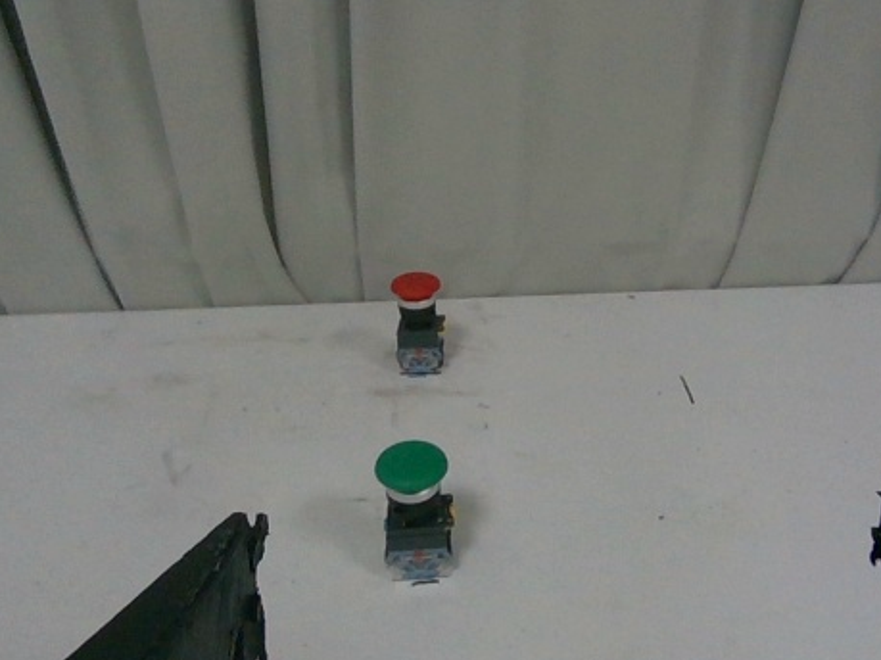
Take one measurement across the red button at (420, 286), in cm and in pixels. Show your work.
Real span ~ 3.7 cm
Edges: (392, 286), (440, 286)
Apparent span = 440 - 392 = 48 px
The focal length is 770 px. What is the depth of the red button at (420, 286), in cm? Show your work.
Depth = focal length * real span / apparent span = 770 * 3.7 / 48 = 59.4 cm
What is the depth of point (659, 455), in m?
0.520
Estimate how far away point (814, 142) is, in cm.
61.9
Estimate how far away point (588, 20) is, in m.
0.562
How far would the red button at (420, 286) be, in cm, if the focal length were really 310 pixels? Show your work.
Depth = focal length * real span / apparent span = 310 * 3.7 / 48 = 23.9 cm
